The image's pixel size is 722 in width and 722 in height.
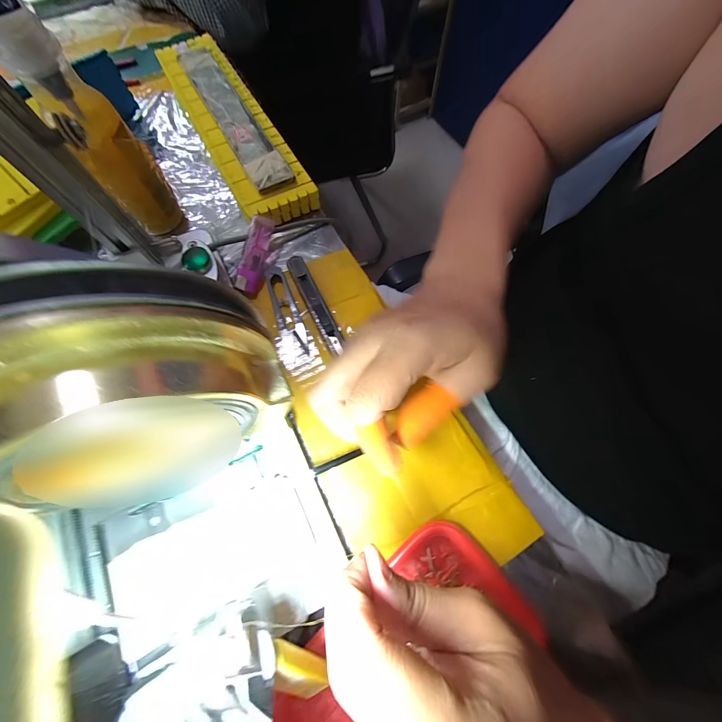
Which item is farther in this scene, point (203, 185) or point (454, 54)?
point (454, 54)

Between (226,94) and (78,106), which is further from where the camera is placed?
(226,94)

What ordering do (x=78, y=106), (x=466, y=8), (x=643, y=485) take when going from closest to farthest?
(x=78, y=106), (x=643, y=485), (x=466, y=8)

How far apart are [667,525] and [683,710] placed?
17.0 centimetres

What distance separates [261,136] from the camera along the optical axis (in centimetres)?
35.6

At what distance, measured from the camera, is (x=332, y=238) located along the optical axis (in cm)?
34.1

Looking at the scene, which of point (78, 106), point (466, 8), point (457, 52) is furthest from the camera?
point (457, 52)

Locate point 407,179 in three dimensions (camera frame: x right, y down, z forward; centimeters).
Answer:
(23.7, -91.6, 155.4)

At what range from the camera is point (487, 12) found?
45.73 inches

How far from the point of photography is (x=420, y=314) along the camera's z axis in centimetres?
17.1

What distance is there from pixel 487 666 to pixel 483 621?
16mm

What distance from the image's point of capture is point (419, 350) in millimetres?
156

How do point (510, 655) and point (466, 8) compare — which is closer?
point (510, 655)

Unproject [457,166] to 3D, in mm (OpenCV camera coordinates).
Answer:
(499, -1011, 1592)

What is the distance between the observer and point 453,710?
8.7 cm

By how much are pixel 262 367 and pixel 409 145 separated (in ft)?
5.552

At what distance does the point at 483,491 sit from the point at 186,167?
19.31 inches

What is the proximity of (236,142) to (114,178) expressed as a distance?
13.8 centimetres

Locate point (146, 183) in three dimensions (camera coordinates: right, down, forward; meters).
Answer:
(-0.210, -0.173, 0.300)

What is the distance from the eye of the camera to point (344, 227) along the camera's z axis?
4.151 feet

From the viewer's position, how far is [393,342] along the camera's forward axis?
15.8cm

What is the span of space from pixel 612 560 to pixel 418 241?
1241 millimetres

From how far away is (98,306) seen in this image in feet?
0.261
